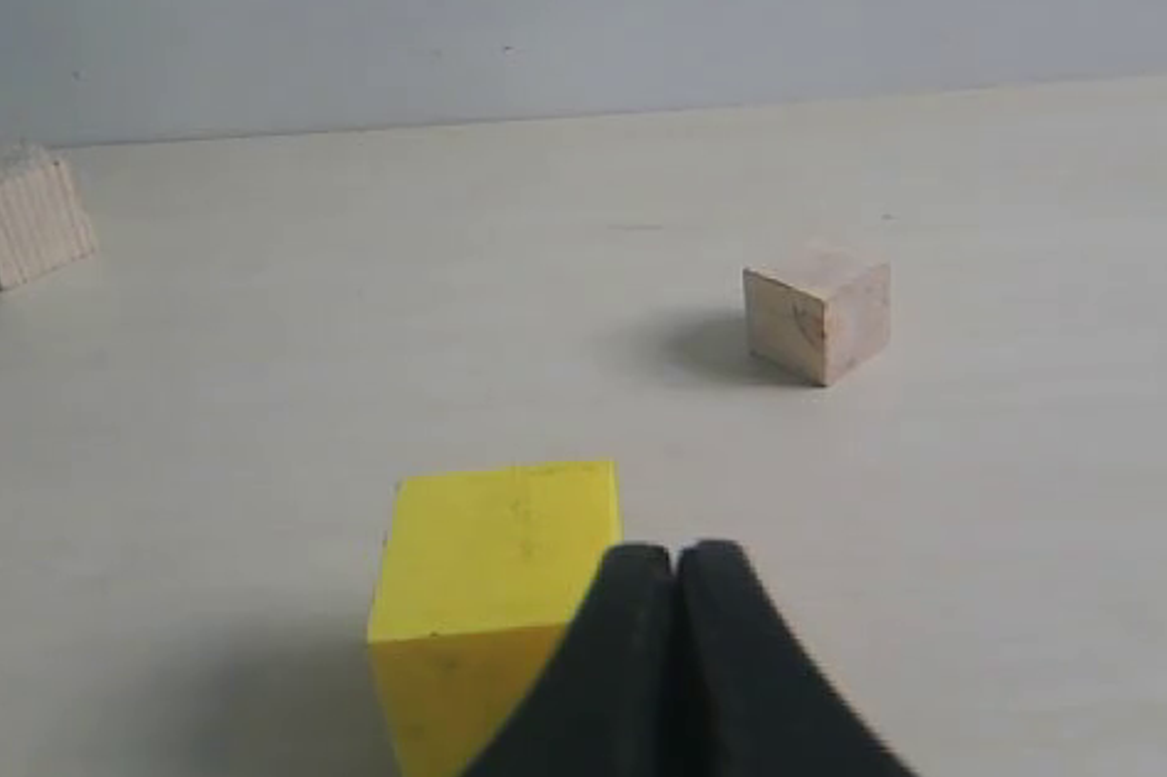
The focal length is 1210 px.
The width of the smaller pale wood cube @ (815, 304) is five centimetres.
